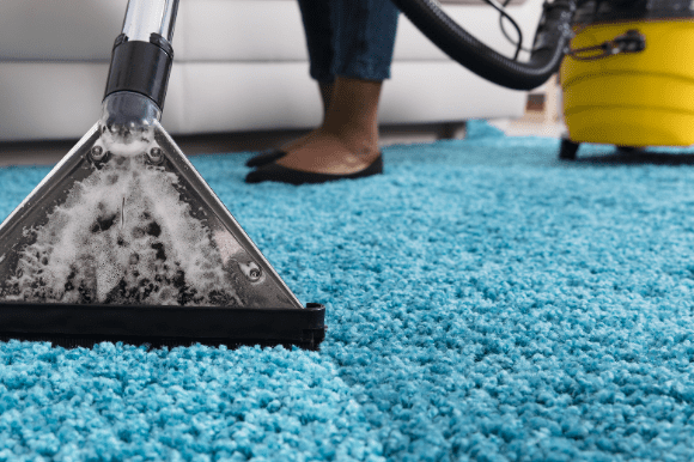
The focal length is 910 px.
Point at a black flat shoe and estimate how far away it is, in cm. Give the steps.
Pixel: (308, 176)
Endpoints: (245, 177), (383, 171)
Apparent span = sqrt((383 - 245)**2 + (177 - 171)**2) = 138 px
Physical span ~ 18.1 cm
Depth = focal length * physical span / apparent span = 910 * 18.1 / 138 = 119.4 cm
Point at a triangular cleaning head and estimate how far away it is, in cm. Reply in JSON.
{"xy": [123, 263], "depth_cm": 63.1}
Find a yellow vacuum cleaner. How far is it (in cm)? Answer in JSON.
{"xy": [687, 56], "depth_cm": 133.7}
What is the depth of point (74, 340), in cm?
63.1
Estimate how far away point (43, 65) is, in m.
1.43
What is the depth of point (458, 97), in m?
1.85
